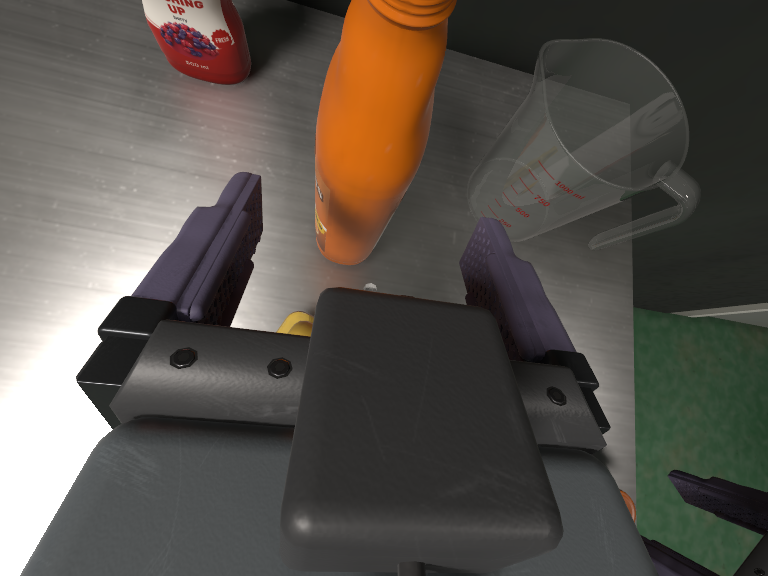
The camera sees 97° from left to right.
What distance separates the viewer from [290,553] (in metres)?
0.04

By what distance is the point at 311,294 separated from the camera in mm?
321

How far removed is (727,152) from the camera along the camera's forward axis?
19.98 inches

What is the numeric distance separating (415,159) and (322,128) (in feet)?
0.16

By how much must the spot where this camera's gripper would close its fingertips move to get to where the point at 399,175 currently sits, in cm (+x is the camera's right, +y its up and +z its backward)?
(1.4, 2.7, -1.6)

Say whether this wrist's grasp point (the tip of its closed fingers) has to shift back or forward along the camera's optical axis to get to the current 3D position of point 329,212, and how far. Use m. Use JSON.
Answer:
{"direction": "forward", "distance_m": 0.063}

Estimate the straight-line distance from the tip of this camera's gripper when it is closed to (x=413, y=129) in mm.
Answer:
48

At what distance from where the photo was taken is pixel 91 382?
6.8 cm

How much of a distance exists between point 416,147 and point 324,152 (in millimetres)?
46

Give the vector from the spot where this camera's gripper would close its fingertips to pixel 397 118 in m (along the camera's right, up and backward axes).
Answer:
(0.012, 0.044, 0.007)

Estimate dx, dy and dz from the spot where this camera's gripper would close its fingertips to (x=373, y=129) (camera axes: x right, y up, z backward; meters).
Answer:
(0.001, 0.041, 0.004)

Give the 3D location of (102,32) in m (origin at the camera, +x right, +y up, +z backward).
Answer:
(-0.269, 0.244, -0.326)

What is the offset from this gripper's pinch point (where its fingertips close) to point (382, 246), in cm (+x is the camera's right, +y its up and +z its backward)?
(0.5, 1.2, -18.7)

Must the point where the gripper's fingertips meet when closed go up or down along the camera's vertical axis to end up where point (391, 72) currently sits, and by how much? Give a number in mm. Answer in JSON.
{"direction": "up", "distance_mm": 56}

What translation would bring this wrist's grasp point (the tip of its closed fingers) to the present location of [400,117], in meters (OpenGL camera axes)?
(0.013, 0.045, 0.007)

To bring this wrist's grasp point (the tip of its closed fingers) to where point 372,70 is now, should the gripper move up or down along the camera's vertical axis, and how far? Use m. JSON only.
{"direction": "up", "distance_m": 0.057}

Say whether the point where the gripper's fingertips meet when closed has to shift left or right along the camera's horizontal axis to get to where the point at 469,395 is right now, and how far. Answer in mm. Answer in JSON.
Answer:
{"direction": "right", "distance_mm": 18}

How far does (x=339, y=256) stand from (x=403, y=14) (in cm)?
19.9

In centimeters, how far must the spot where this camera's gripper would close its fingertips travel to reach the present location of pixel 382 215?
5.8

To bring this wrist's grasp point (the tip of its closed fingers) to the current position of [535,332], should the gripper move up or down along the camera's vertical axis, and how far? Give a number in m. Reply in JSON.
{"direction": "down", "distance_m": 0.043}
